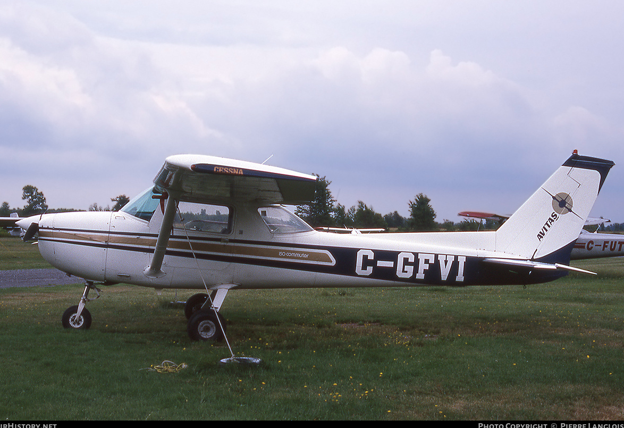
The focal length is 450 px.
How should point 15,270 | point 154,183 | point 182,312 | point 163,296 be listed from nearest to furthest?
point 154,183 → point 182,312 → point 163,296 → point 15,270

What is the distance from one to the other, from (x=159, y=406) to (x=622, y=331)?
7713 millimetres

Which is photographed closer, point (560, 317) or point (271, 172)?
point (271, 172)

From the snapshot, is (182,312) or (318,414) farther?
(182,312)

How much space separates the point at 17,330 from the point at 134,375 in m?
3.45

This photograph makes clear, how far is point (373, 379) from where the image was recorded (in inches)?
211

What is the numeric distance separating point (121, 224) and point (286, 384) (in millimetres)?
4226

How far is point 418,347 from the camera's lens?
679 centimetres

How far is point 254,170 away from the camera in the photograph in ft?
18.2

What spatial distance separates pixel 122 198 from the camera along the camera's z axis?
16.5m

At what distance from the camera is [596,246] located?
16.9 meters

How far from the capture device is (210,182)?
670cm

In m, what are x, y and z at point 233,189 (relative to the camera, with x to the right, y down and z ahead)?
(-1.25, -0.39, 7.22)

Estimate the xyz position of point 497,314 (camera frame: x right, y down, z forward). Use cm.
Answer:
(392, 212, 960)

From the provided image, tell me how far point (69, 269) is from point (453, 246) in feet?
22.1

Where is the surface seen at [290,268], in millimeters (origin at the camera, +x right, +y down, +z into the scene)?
(-375, 949, 7869)

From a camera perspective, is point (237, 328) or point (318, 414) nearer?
point (318, 414)

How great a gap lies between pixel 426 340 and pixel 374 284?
4.27 ft

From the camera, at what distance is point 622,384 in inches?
203

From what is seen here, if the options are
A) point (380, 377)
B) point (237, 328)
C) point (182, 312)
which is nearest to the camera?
point (380, 377)

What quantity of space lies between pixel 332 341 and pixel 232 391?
105 inches

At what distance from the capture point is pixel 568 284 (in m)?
15.5

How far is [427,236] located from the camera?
8464 millimetres
